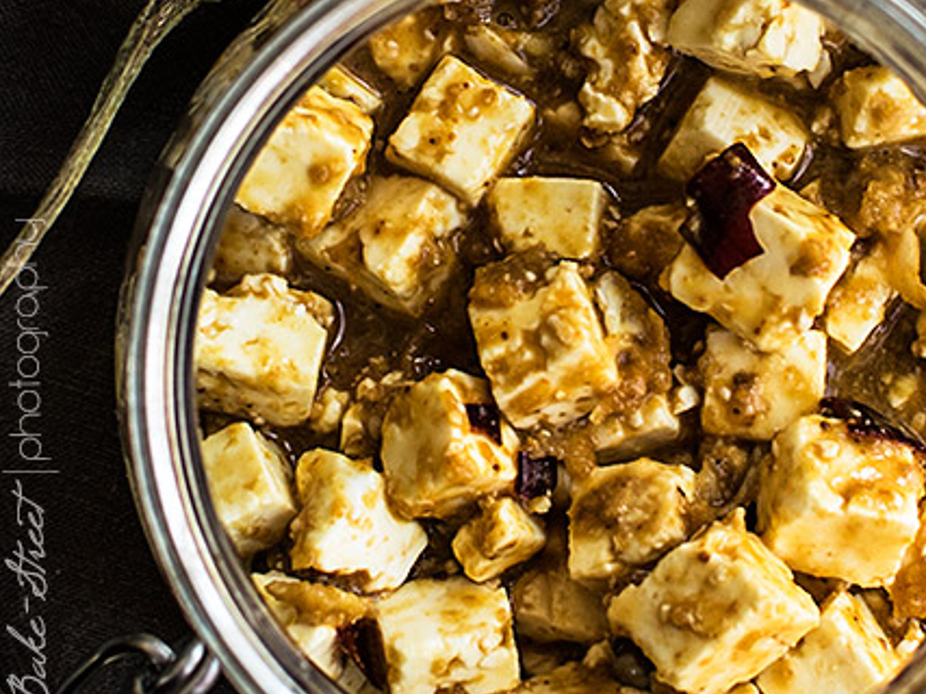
> gripper aperture needed for the marinated feta cube seen at <712, 612>? Give it in cm. Roughly is fine. Spell it out.
Two centimetres
> What distance separates the marinated feta cube seen at <712, 612> from the camera? Give it in cm. Roughly is fine. Spell it out.
Twenty-seven centimetres
